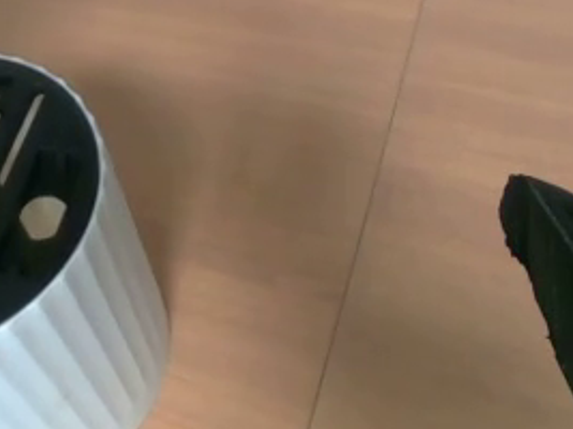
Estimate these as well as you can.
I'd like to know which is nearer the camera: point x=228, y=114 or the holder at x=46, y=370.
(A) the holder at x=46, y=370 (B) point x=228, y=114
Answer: A
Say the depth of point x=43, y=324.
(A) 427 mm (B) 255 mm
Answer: B
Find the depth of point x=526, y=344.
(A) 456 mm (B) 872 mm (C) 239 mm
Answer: A
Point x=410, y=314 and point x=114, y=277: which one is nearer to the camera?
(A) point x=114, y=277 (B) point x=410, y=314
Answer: A
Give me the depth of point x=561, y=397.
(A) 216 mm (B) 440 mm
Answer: B
